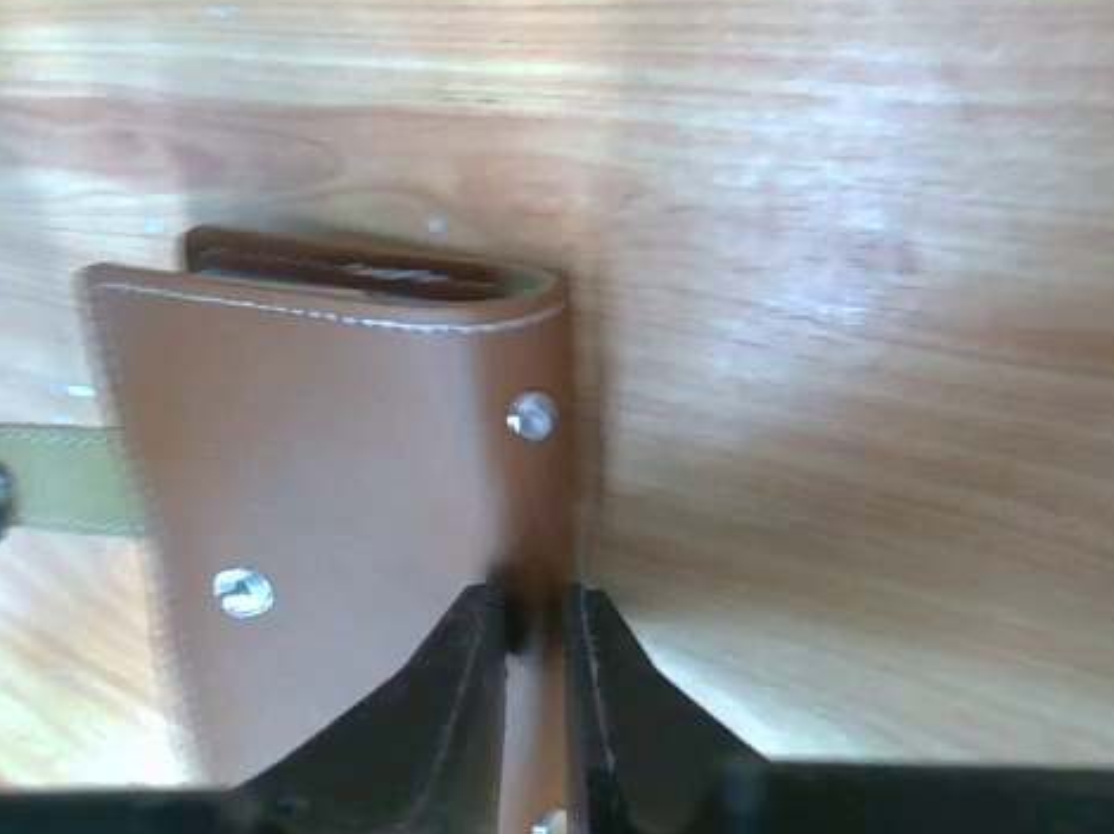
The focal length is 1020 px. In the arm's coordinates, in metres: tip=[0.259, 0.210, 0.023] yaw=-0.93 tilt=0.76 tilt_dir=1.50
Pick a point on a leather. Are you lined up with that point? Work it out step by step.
Leather: pixel (316, 366)
Going straight down, the gripper lands at: (543, 580)
Error right in the picture ≈ -0.023 m
Error up in the picture ≈ 0.036 m
Picture right, in the arm's axes = (cos(yaw), sin(yaw)) = (cos(-0.93), sin(-0.93)) = (0.598, -0.802)
Picture up, in the arm's axes = (-sin(yaw), cos(yaw)) = (0.802, 0.598)
Move = error right × picture right + error up × picture up = -0.023 × (0.598, -0.802) + 0.036 × (0.802, 0.598) = (0.015, 0.040) m
New position = tip + move = (0.259, 0.210) + (0.015, 0.040) = (0.274, 0.250) m
Length of the move = √(0.015² + 0.040²) = 0.043 m
Lined up (within 0.02 m)? 0.043 ≥ 0.02, so no
